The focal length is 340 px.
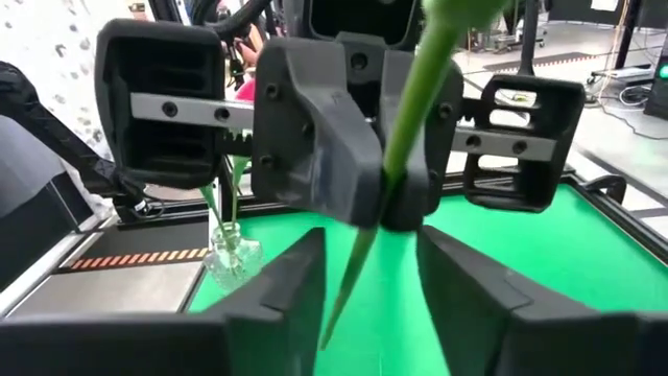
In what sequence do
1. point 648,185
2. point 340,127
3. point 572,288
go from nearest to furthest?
1. point 340,127
2. point 572,288
3. point 648,185

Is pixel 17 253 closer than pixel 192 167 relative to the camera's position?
No

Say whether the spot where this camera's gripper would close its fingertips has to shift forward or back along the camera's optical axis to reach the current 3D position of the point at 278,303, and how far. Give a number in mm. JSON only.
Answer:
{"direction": "back", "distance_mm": 48}

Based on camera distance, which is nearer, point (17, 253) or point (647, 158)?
point (17, 253)

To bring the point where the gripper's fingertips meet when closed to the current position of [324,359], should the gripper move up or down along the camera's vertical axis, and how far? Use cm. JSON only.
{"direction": "down", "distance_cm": 20.1}

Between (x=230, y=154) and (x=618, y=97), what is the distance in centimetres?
439.4

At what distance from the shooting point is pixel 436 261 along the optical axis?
88mm

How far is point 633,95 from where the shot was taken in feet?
10.75

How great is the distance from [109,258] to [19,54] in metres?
1.32

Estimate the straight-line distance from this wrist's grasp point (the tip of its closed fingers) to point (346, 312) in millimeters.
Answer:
417

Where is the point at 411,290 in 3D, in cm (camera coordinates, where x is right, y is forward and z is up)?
(11.7, 51.0, -15.5)

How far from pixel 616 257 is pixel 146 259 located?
222.2cm

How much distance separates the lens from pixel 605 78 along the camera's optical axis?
3.71m

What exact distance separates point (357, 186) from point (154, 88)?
4.05 inches

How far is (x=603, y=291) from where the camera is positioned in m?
0.46

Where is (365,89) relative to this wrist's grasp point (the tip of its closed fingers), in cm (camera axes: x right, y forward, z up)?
(0.1, 1.7, 5.6)

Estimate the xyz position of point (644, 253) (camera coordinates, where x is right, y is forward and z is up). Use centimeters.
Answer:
(47.1, 50.7, -9.8)

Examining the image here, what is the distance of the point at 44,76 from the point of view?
6.991 feet

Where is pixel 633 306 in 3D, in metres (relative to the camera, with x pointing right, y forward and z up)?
(0.386, 0.432, -0.153)

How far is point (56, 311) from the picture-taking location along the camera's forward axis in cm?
175.1

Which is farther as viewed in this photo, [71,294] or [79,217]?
[79,217]

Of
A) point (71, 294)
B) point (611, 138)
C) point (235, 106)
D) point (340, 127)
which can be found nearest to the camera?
point (340, 127)

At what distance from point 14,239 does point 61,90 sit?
1.00 m

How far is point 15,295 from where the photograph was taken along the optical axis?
188.5 centimetres

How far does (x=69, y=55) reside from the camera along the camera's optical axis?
7.554ft

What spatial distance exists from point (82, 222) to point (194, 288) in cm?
247.4

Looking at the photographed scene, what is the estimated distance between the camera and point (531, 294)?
6.3 centimetres
